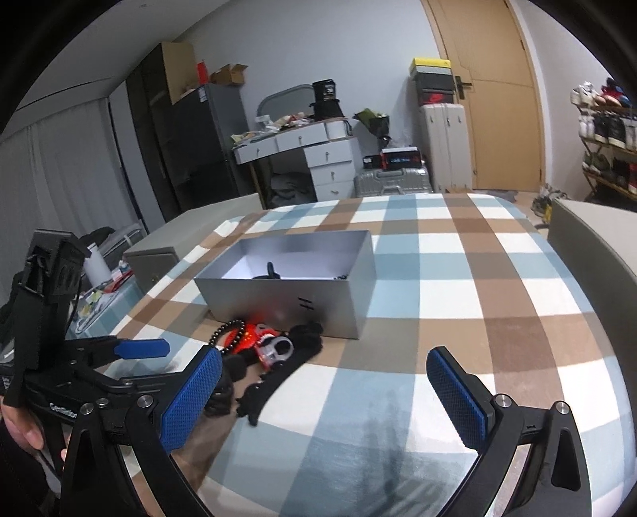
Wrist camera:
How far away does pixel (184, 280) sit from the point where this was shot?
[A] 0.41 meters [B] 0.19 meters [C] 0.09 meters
A

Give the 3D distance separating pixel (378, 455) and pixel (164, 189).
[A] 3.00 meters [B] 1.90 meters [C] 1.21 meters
A

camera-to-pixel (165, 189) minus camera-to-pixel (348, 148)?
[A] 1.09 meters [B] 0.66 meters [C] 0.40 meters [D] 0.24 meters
B

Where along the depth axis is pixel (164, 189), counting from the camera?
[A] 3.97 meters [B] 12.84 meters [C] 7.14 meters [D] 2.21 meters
D

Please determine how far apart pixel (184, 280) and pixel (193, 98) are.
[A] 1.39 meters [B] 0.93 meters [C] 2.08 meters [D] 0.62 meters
C

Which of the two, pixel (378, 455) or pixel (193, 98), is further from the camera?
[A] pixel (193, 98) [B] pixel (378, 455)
A

